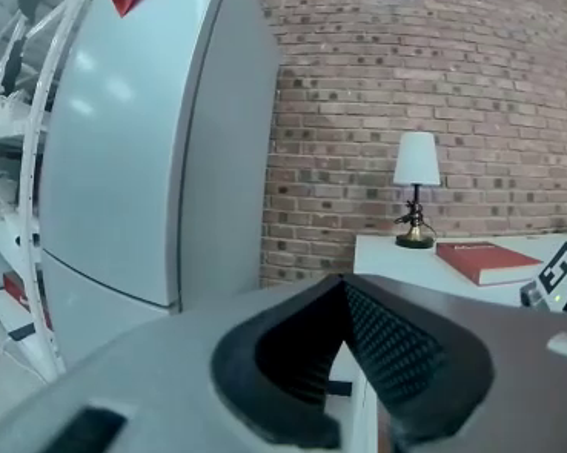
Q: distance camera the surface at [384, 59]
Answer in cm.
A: 74.9 centimeters
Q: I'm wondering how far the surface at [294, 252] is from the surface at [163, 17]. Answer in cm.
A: 88.3 centimeters
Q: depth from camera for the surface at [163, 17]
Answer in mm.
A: 360 millimeters
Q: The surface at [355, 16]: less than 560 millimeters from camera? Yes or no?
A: no
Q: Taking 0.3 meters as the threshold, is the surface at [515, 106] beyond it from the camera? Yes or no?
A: yes
